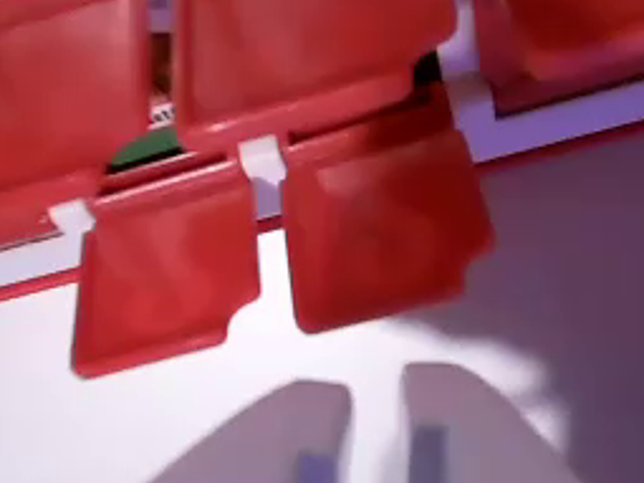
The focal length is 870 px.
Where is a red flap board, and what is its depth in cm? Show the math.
Pixel: (385, 213)
Edge pixels: (285, 237), (474, 182)
Apparent span = sqrt((474 - 285)^2 + (237 - 182)^2) = 197 px
Physical span ≈ 2.7 cm
Depth = focal length * physical span / apparent span = 870 * 2.7 / 197 = 11.9 cm
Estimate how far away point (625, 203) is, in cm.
14.3
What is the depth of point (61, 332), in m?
0.160
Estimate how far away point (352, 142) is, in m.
0.127
